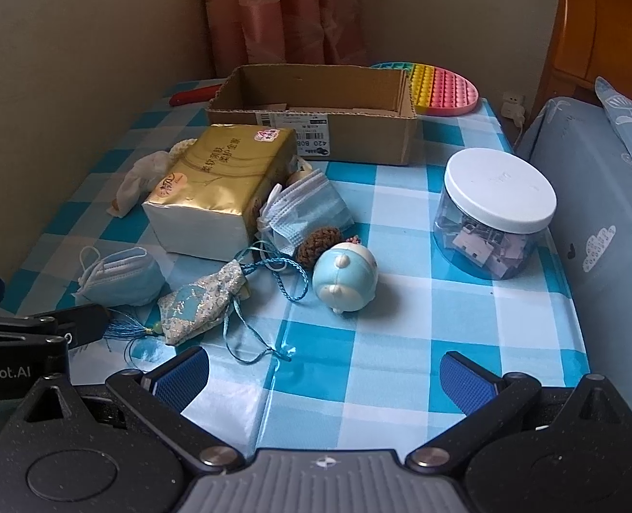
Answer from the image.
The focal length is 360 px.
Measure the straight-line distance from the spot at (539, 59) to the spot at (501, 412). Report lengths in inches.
53.1 inches
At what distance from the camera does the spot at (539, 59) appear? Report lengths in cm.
93.4 centimeters
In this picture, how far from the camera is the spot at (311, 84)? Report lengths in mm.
447 millimeters
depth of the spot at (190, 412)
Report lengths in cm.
21.7 centimeters
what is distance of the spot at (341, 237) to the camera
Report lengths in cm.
26.7 centimeters
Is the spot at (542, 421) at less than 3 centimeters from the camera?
nope
